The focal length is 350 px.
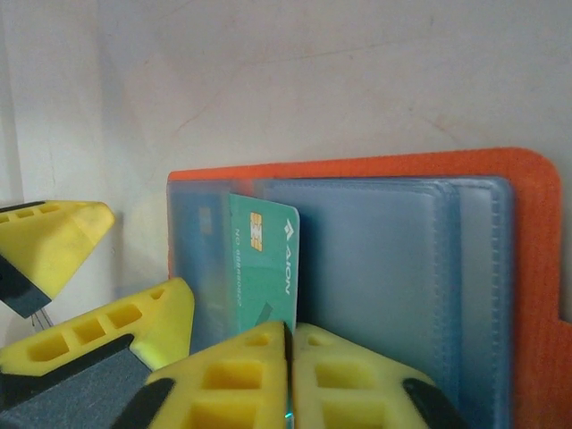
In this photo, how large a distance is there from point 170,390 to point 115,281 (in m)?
0.21

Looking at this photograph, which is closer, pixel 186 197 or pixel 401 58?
pixel 401 58

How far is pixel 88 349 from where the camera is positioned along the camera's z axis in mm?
108

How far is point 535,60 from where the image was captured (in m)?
0.06

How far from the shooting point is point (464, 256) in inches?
2.67

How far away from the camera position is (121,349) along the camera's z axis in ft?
0.35

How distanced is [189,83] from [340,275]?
0.337 feet

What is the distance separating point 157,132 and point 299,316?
117mm

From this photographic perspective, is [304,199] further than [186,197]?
No

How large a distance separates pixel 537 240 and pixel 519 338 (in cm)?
1.9

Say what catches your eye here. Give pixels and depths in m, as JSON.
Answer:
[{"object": "teal credit card", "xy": [264, 259], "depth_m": 0.106}]

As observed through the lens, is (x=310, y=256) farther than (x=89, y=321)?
No

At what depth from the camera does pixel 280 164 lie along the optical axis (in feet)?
0.36

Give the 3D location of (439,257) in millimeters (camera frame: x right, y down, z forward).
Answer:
(31, 9, 71)

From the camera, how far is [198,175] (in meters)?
0.14

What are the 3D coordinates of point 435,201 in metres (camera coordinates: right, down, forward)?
(0.030, -0.003, 0.070)

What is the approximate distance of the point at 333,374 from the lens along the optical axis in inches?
2.86

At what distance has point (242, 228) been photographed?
4.58 inches
